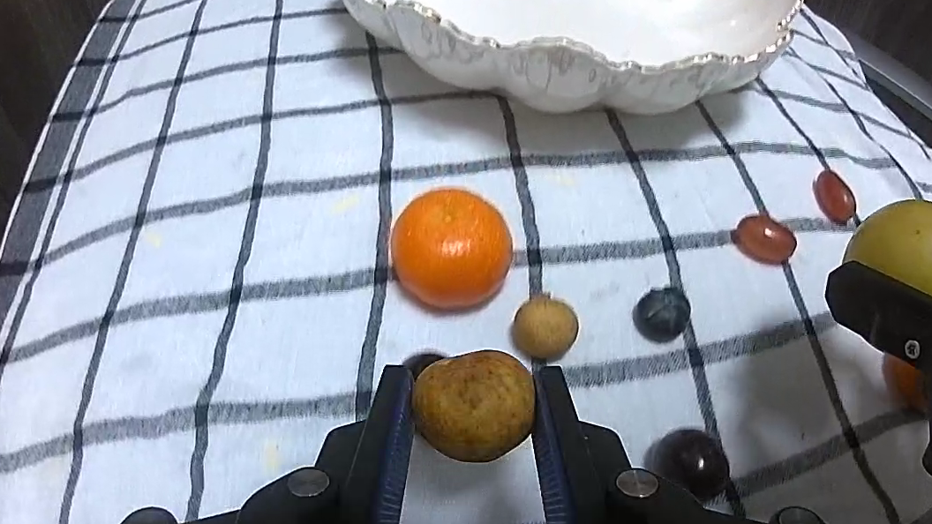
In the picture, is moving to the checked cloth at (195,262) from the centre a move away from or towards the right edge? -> away from
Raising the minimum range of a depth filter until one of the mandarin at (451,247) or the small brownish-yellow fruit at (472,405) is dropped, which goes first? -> the small brownish-yellow fruit
